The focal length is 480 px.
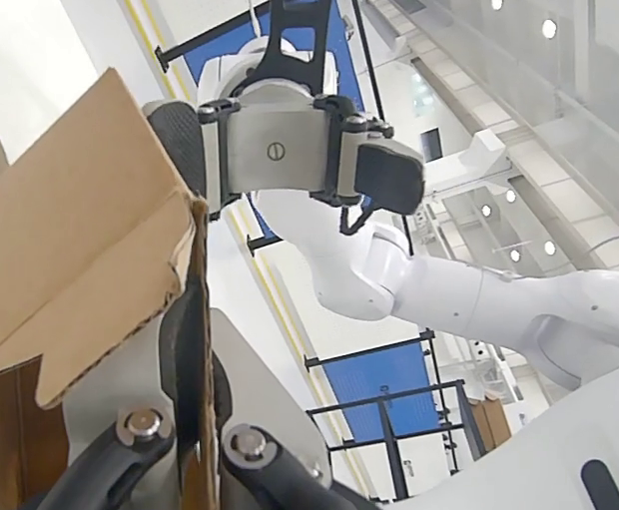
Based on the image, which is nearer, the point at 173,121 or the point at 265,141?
the point at 173,121

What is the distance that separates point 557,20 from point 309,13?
20.564ft

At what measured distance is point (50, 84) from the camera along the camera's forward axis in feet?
1.615

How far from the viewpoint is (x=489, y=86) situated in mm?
6707

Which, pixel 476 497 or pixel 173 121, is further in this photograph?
pixel 476 497

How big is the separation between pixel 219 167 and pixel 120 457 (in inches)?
7.07

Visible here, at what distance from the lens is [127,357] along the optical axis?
0.096 m

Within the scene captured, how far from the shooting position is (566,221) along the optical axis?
578.9cm

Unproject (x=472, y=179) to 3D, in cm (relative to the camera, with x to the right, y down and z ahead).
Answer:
(194.7, -89.8, 647.4)

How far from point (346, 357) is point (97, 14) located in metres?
2.750

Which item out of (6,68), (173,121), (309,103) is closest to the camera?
(173,121)

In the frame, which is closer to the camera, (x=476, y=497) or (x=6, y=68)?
(x=6, y=68)

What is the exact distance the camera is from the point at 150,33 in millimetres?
2831

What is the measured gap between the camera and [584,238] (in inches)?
221.62

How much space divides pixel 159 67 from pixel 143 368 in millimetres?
3183

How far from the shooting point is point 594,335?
1.934ft

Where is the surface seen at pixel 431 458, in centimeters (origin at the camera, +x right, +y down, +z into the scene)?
(79.7, 131.5, 316.3)

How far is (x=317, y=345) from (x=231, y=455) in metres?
3.970

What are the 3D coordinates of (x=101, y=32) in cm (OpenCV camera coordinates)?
(-99.4, -108.8, 227.8)

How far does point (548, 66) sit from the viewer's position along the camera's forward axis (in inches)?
234.90

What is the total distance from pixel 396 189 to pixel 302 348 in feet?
12.507

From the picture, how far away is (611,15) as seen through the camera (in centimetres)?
498.7

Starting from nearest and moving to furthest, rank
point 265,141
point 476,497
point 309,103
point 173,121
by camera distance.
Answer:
point 173,121, point 265,141, point 309,103, point 476,497
